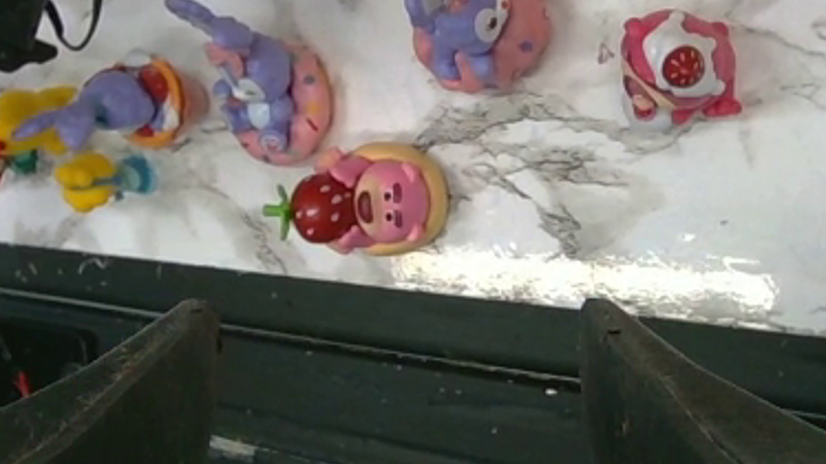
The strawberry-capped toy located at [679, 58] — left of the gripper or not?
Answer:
no
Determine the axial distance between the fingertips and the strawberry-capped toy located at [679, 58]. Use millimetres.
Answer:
132
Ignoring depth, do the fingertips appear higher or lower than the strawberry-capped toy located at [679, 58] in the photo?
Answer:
lower
